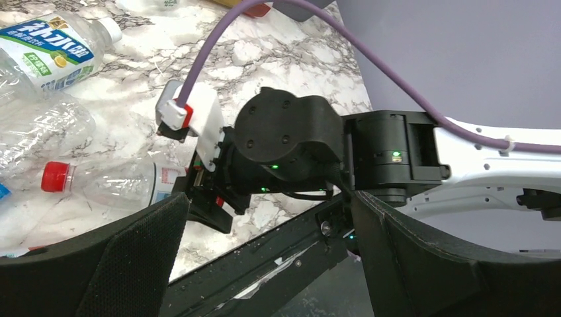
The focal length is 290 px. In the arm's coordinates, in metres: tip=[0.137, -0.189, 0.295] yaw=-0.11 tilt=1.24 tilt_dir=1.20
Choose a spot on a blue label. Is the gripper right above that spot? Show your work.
Blue label: pixel (36, 33)
Spot straight below the gripper: (141, 225)
Gap right in the image ≈ -0.138 m
Gap up in the image ≈ 0.185 m
Image right, in the arm's axes = (cos(yaw), sin(yaw)) = (cos(-0.11), sin(-0.11)) = (0.994, -0.110)
Image up, in the arm's axes = (-sin(yaw), cos(yaw)) = (0.110, 0.994)
Move = gap right · image right + gap up · image up = -0.138 · (0.994, -0.110) + 0.185 · (0.110, 0.994) = (-0.117, 0.199) m
Goal = tip + move = (0.137, -0.189) + (-0.117, 0.199) = (0.020, 0.010) m
Distance to move = √((-0.117)² + 0.199²) = 0.231 m
Lined up (within 0.02 m)? 0.231 ≥ 0.02, so no
